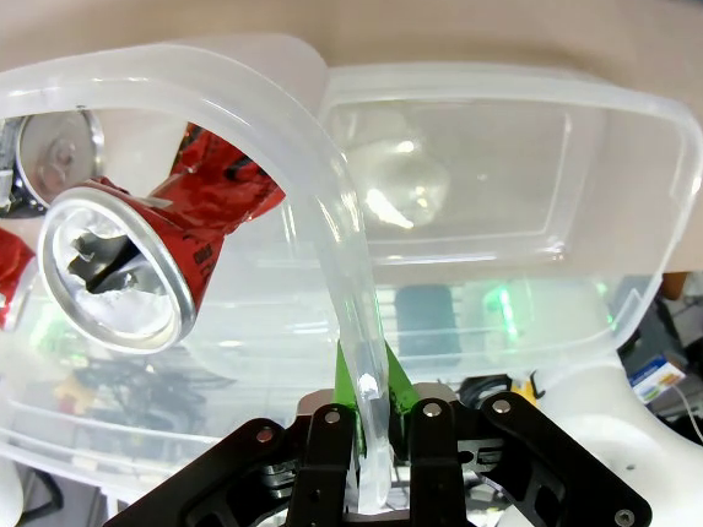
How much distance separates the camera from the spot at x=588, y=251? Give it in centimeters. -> 35.8 centimeters
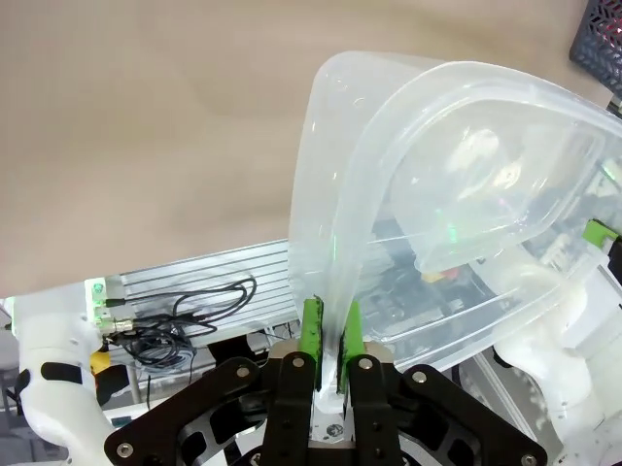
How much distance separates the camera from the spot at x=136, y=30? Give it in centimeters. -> 18.1 centimeters
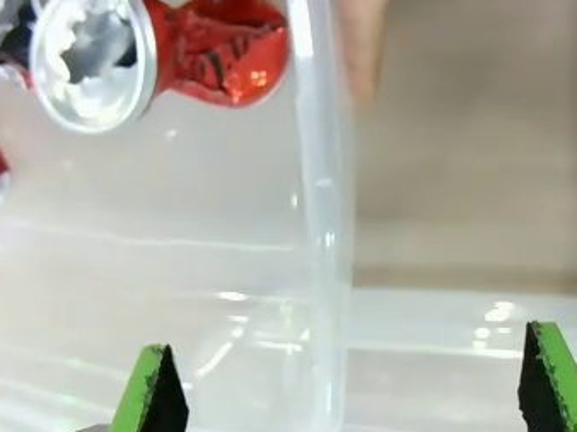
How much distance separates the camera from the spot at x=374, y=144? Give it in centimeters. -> 41.3 centimeters
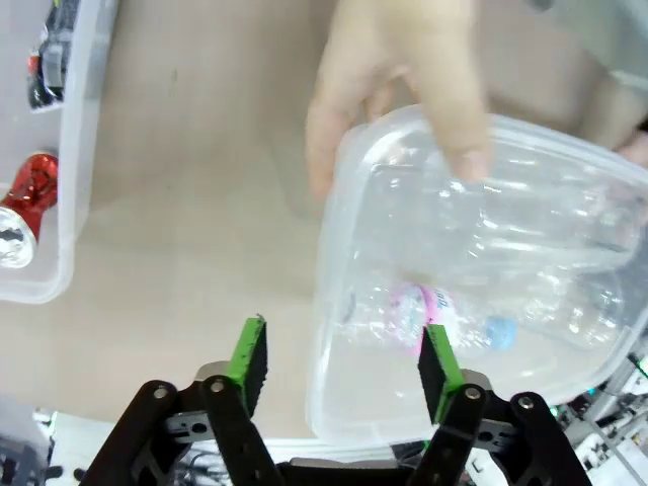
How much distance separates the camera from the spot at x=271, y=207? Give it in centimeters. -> 31.6 centimeters
